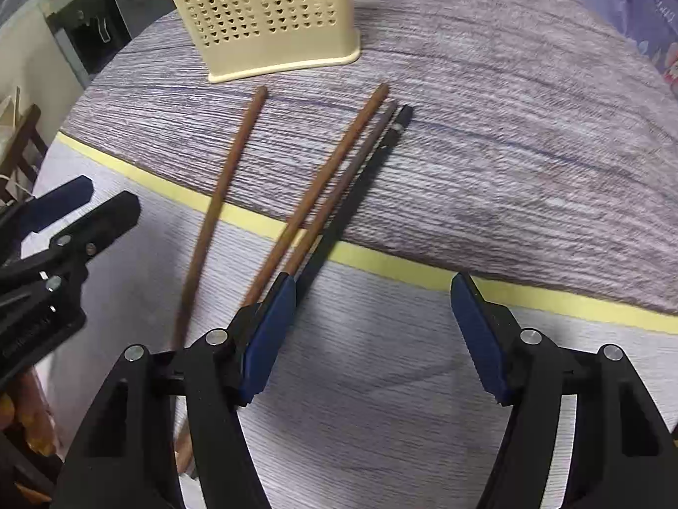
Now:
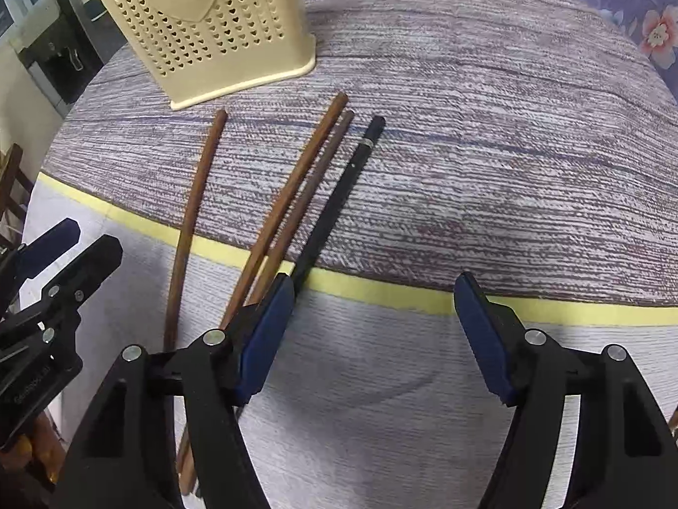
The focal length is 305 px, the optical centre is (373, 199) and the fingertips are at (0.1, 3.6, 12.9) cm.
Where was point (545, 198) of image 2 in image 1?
[573, 201]
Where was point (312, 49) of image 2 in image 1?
[357, 41]
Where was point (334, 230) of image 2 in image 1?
[375, 210]
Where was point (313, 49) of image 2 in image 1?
[357, 41]
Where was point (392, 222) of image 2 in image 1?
[432, 208]
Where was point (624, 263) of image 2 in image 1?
[641, 270]
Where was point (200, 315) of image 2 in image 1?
[224, 282]
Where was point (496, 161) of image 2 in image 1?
[530, 163]
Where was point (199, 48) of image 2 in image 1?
[248, 23]
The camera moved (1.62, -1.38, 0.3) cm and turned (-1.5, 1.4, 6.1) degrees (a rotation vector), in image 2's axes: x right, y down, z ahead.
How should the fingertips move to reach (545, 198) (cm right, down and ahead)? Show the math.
Match in image 1: (573, 201)
Lens distortion: too large to triangulate
Depth ≈ 14.3 cm
Right of the camera ≈ 9.1 cm
Down from the camera ≈ -0.1 cm
From the fingertips = (right, down, depth) − fingertips = (9.1, -0.1, 14.3) − (0.1, 3.6, 12.9) = (9.0, -3.7, 1.4) cm
If I closed now, would that point be between the fingertips? no
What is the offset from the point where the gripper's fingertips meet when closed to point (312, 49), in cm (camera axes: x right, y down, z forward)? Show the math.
Match in image 1: (357, 41)
Lens distortion: too large to triangulate
Depth ≈ 21.4 cm
Right of the camera ≈ -4.7 cm
Down from the camera ≈ -11.7 cm
From the fingertips = (right, down, depth) − fingertips = (-4.7, -11.7, 21.4) − (0.1, 3.6, 12.9) = (-4.8, -15.3, 8.5) cm
If I closed now, would that point be between the fingertips? no
